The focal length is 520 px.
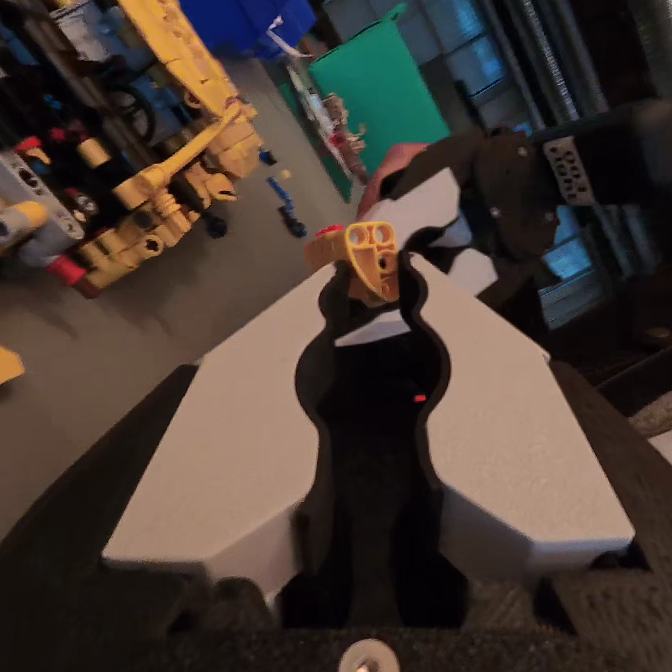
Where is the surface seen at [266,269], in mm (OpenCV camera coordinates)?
(-45, -47, 361)

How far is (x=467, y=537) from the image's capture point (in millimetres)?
70

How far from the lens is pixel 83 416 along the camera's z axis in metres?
0.163

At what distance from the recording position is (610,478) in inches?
2.82

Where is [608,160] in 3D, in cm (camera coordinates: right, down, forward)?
(13.1, -8.5, 23.5)

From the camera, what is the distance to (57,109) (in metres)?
0.160

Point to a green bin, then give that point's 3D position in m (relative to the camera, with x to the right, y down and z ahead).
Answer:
[379,105], at (0.125, -0.637, 1.393)

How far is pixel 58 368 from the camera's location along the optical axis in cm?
16.3

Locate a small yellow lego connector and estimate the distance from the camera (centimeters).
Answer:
[368, 257], 14.5 centimeters

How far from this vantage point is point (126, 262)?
0.618 feet

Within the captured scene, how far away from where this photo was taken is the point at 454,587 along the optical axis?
0.912ft

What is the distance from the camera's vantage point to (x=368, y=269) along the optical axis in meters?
0.146
